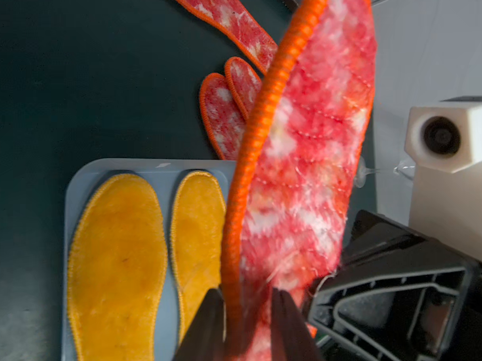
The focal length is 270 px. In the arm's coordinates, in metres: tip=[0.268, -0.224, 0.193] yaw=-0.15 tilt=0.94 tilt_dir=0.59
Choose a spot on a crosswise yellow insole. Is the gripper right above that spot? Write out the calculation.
Crosswise yellow insole: pixel (117, 254)
Spot straight below the gripper: (249, 306)
Gap right in the image ~ 0.015 m, ignoring height (the point only appears left of the landing spot because of the viewpoint)
Gap up in the image ~ -0.014 m, ignoring height (the point only appears above the landing spot because of the viewpoint)
Image right, in the arm's axes = (cos(yaw), sin(yaw)) = (cos(-0.15), sin(-0.15)) = (0.989, -0.149)
Image up, in the arm's axes = (-sin(yaw), cos(yaw)) = (0.149, 0.989)
Move = gap right * image right + gap up * image up = 0.015 * (0.989, -0.149) + (-0.014) * (0.149, 0.989) = (0.013, -0.016) m
Target = tip + move = (0.268, -0.224) + (0.013, -0.016) = (0.281, -0.240) m
Distance to move = sqrt(0.013**2 + (-0.016)**2) = 0.021 m
Lined up (within 0.02 m)? 0.021 >= 0.02, so no
